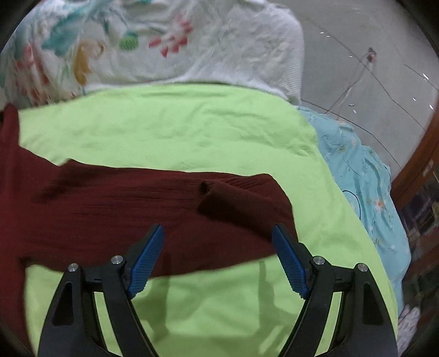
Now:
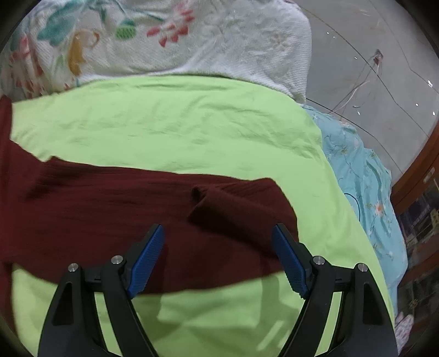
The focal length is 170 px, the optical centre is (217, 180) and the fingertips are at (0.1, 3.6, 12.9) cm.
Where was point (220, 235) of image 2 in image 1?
[225, 222]
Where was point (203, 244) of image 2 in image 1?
[210, 231]
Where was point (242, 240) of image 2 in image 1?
[246, 226]
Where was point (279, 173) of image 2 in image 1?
[277, 170]
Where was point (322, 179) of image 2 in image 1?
[318, 175]
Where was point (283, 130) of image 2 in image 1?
[279, 131]
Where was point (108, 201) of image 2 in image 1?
[125, 198]
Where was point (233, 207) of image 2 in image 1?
[235, 197]
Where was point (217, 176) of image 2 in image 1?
[221, 173]
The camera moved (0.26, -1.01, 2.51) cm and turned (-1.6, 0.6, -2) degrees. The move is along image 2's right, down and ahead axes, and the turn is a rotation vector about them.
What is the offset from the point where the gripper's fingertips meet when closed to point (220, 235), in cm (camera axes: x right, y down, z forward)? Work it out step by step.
Match in image 1: (225, 222)
Lens distortion: small
With the camera's turn undone = (225, 222) rotated by (1.6, -0.6, 2) degrees = (222, 217)
Parallax in y = 217 − 235 = -18 px
Pixels from centre = 217 − 180 = 37 px
Depth = (focal length × move down − pixels from centre × move ahead) / parallax = (170 × (-1.01) − 37 × 2.51) / (-18) = (-171.7 − 92.87) / (-18) = -264.57 / (-18) = 14.7 cm
Right of the camera = (x − centre x) × depth / focal length = (220 − 217) × 14.7 / 170 = 0.3 cm
Down from the camera = (y − centre y) × depth / focal length = (235 − 180) × 14.7 / 170 = 4.8 cm
From the fingertips = (right, down, depth) − fingertips = (0.3, 4.8, 14.7) − (0.1, 3.6, 12.9) = (0.2, 1.2, 1.8) cm
Between the fingers? maybe
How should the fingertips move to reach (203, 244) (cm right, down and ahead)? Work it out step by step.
Match in image 1: (210, 231)
Lens distortion: too large to triangulate
Depth ≈ 13.6 cm
Right of the camera ≈ -1.2 cm
Down from the camera ≈ 5.3 cm
From the fingertips = (right, down, depth) − fingertips = (-1.2, 5.3, 13.6) − (0.1, 3.6, 12.9) = (-1.3, 1.7, 0.7) cm
Between the fingers? no
